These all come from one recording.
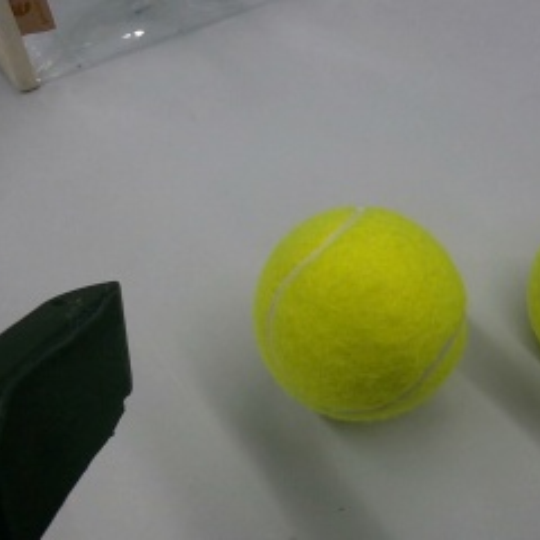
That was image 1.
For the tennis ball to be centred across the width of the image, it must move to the left.
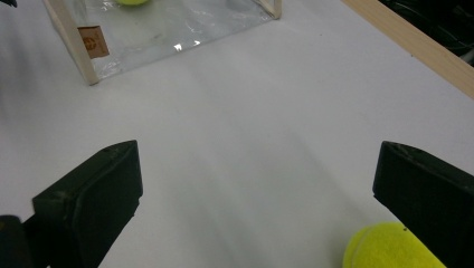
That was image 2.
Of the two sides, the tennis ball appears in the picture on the right.
